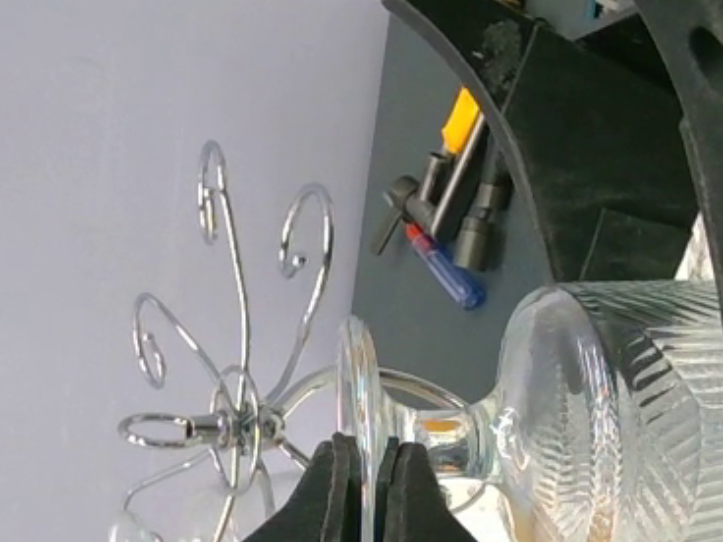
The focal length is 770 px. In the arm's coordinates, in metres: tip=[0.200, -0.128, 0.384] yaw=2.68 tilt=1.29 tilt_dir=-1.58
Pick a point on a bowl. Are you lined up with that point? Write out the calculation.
Bowl: at (663, 454)
Spot straight below the gripper: (545, 466)
Error right in the picture ≈ 0.021 m
Error up in the picture ≈ 0.002 m
Picture right, in the arm's axes = (cos(yaw), sin(yaw)) = (cos(2.68), sin(2.68)) = (-0.895, 0.445)
Picture up, in the arm's axes = (-sin(yaw), cos(yaw)) = (-0.445, -0.895)
Move = error right × picture right + error up × picture up = 0.021 × (-0.895, 0.445) + 0.002 × (-0.445, -0.895) = (-0.020, 0.008) m
Target = tip + move = (0.200, -0.128) + (-0.020, 0.008) = (0.180, -0.120) m
Distance to move = √((-0.020)² + 0.008²) = 0.022 m
Lined up (within 0.02 m)? 0.022 ≥ 0.02, so no
